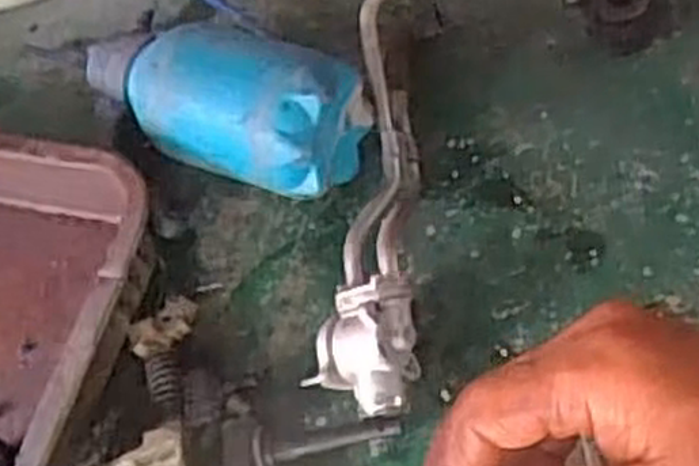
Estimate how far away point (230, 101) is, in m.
0.914
